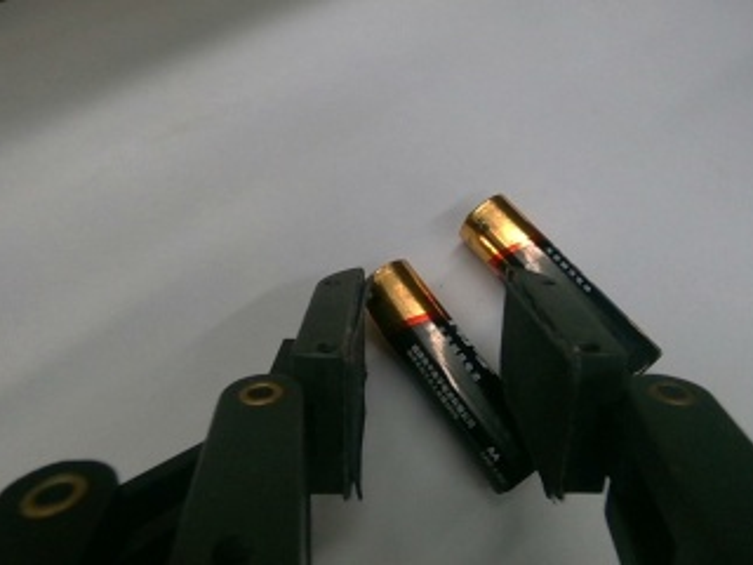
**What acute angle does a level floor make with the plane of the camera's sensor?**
26 deg

